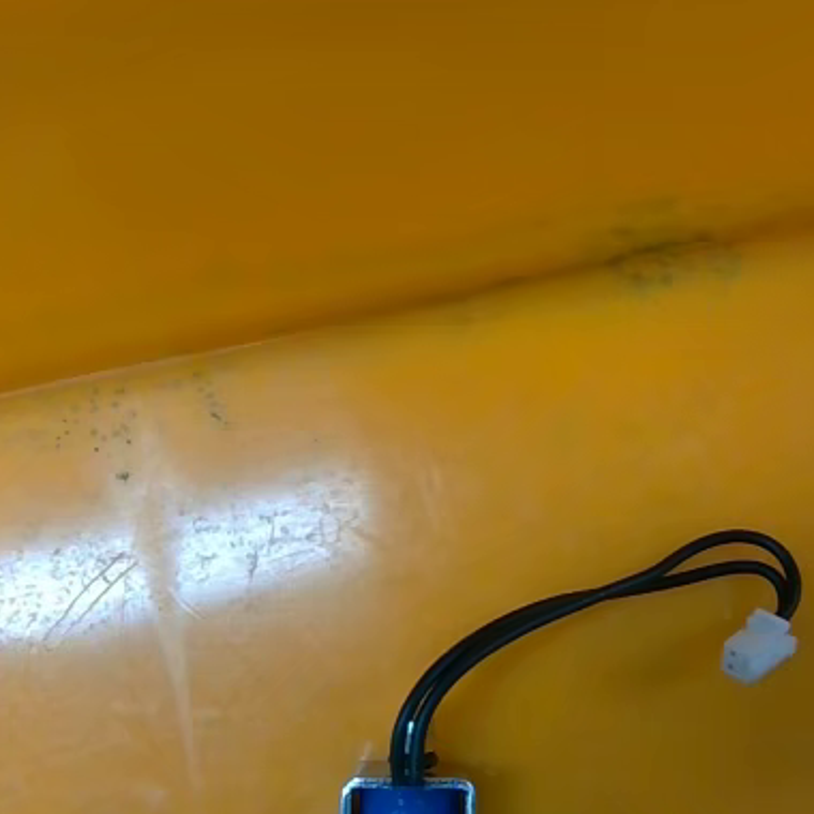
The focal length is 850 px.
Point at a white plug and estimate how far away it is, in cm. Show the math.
Pixel: (763, 641)
Endpoints: (729, 676), (785, 620)
Span in the image = sqrt((785 - 729)^2 + (676 - 620)^2) = 79 px
True span ≈ 1.0 cm
Distance = focal length * true span / span in the image = 850 * 1.0 / 79 = 10.8 cm
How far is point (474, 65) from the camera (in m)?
0.075
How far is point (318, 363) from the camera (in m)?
0.119
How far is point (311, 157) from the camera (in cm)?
8.4
